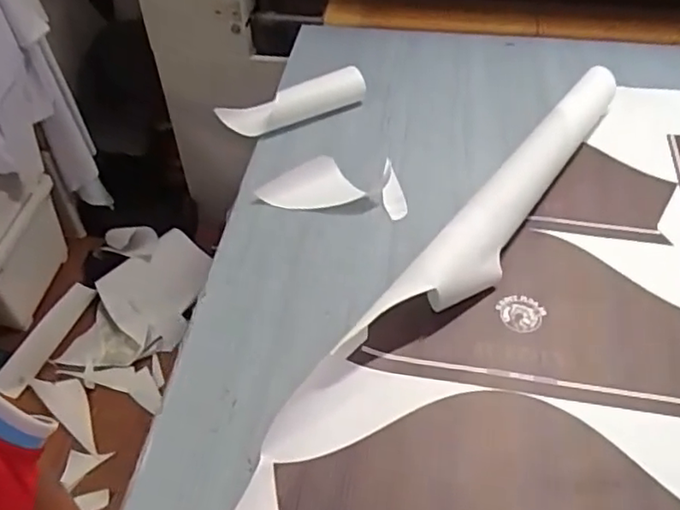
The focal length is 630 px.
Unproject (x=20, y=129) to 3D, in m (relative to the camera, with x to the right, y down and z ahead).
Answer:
(-0.777, -0.304, 1.520)

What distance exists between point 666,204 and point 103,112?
1.512m

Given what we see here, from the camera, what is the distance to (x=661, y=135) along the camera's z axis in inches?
47.80

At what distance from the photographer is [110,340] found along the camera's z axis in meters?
1.711

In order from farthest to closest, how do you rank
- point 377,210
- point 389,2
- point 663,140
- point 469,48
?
point 389,2 > point 469,48 > point 663,140 > point 377,210

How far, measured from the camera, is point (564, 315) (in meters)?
0.913

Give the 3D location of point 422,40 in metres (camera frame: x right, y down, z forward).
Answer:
(0.193, -0.498, 1.454)

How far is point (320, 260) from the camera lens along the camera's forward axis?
1.006m

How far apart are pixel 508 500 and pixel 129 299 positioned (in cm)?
132.1

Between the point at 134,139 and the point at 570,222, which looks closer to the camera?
the point at 570,222

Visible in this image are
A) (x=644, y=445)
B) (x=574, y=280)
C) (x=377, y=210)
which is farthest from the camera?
(x=377, y=210)

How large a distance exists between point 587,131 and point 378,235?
0.476 meters

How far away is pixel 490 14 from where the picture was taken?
1543 millimetres

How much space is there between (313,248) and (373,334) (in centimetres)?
23.2

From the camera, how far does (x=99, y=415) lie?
5.162 ft

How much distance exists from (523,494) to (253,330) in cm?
44.8

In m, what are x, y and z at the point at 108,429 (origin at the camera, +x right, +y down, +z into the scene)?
(-0.571, 0.431, 1.541)

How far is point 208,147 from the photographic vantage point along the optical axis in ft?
5.889

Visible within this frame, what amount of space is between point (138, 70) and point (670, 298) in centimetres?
147.4

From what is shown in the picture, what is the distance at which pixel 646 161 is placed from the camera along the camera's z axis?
1.210 m

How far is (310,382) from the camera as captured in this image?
2.649ft

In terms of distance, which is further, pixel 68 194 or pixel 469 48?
pixel 68 194

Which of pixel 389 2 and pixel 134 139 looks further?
pixel 134 139
